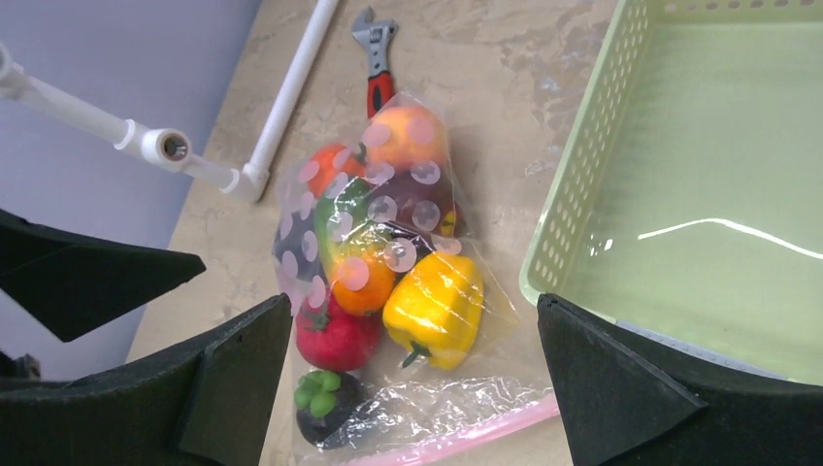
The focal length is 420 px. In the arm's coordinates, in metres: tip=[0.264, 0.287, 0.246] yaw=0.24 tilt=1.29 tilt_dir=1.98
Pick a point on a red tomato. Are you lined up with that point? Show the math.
Red tomato: at (338, 335)
Going straight down, the gripper lands at: (558, 378)
Offset right in the image ≈ -0.164 m
Offset up in the image ≈ 0.038 m
Image right, in the arm's axes = (cos(yaw), sin(yaw)) = (cos(0.24), sin(0.24)) = (0.971, 0.238)
Image up, in the arm's axes = (-sin(yaw), cos(yaw)) = (-0.238, 0.971)
Move = offset right × image right + offset up × image up = -0.164 × (0.971, 0.238) + 0.038 × (-0.238, 0.971) = (-0.168, -0.002) m
New position = tip + move = (0.264, 0.287) + (-0.168, -0.002) = (0.096, 0.285) m
Distance to move = √((-0.168)² + (-0.002)²) = 0.168 m
Lined up (within 0.02 m)? 0.168 ≥ 0.02, so no
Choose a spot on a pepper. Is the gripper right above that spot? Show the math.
Pepper: at (433, 310)
Going straight down, the gripper lands at: (558, 378)
Offset right in the image ≈ -0.073 m
Offset up in the image ≈ 0.048 m
Image right, in the arm's axes = (cos(yaw), sin(yaw)) = (cos(0.24), sin(0.24)) = (0.971, 0.238)
Image up, in the arm's axes = (-sin(yaw), cos(yaw)) = (-0.238, 0.971)
Move = offset right × image right + offset up × image up = -0.073 × (0.971, 0.238) + 0.048 × (-0.238, 0.971) = (-0.082, 0.029) m
New position = tip + move = (0.264, 0.287) + (-0.082, 0.029) = (0.182, 0.316) m
Distance to move = √((-0.082)² + 0.029²) = 0.087 m
Lined up (within 0.02 m)? 0.087 ≥ 0.02, so no
